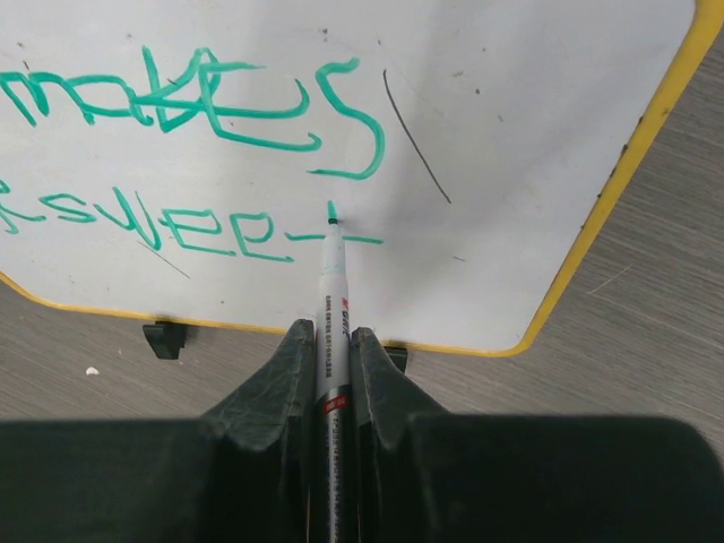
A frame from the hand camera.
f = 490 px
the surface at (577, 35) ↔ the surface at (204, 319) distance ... 0.236 meters
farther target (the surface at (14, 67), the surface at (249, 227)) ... the surface at (249, 227)
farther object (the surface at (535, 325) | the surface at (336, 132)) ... the surface at (535, 325)
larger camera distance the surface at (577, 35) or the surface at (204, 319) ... the surface at (204, 319)
